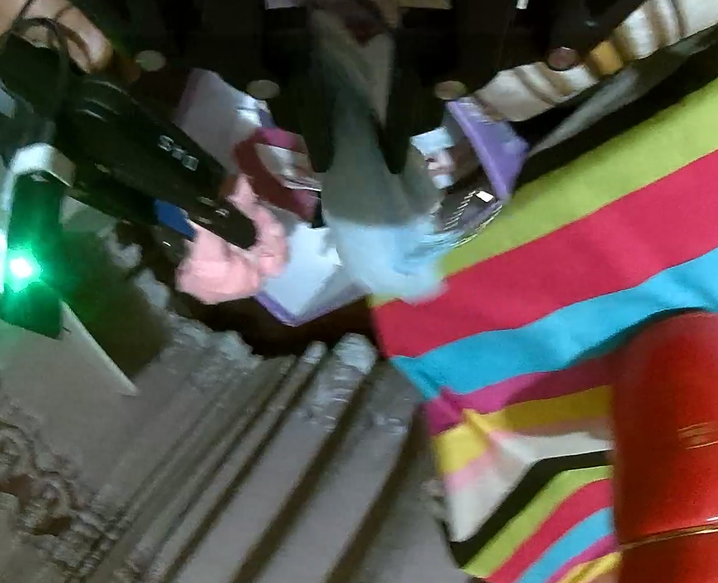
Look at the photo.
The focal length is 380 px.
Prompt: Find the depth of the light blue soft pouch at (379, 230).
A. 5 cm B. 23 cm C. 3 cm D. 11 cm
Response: D

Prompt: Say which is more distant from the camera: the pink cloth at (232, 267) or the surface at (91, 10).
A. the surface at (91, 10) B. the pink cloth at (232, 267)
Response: B

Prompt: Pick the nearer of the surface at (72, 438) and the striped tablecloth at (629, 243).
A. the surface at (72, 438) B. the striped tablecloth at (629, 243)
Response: B

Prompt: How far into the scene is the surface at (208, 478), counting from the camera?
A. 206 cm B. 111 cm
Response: B

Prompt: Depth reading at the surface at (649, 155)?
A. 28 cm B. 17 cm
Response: B

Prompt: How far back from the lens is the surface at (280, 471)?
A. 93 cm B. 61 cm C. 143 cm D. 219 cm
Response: A

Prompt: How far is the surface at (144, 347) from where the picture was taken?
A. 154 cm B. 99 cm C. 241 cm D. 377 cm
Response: A

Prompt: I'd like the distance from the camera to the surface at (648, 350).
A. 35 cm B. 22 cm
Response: B

